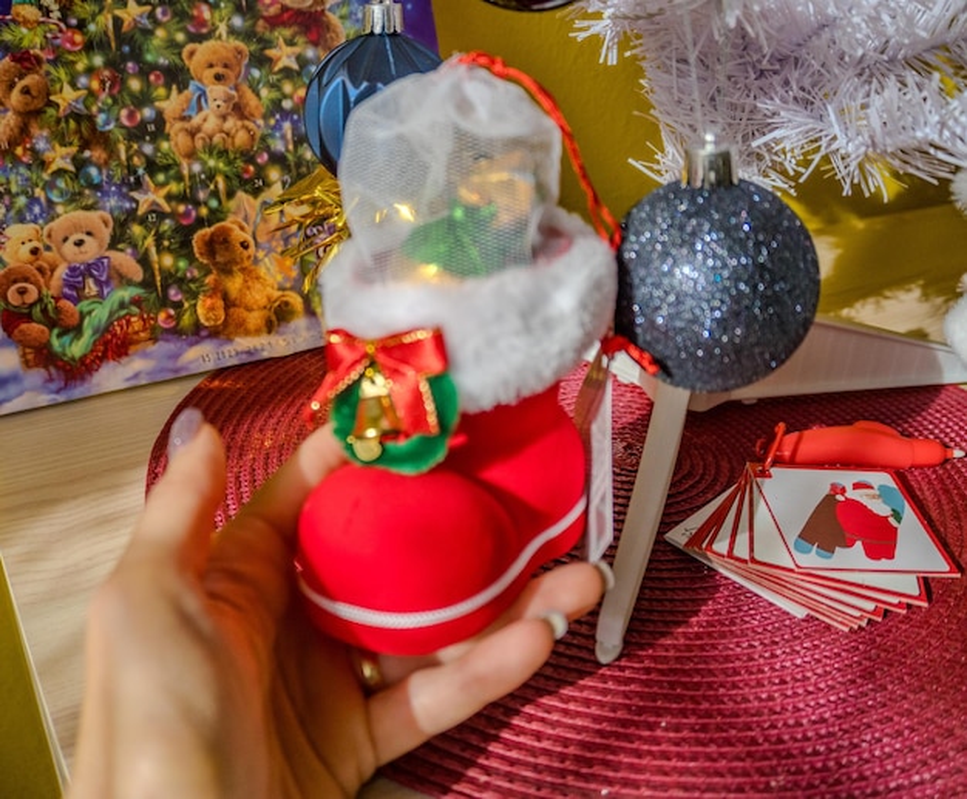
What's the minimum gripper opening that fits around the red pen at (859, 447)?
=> Around 1.7 centimeters.
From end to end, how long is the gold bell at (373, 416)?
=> Around 2.5 centimeters.
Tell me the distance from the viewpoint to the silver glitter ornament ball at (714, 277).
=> Around 34.9 centimeters.
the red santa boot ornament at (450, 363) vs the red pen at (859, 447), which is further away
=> The red pen.
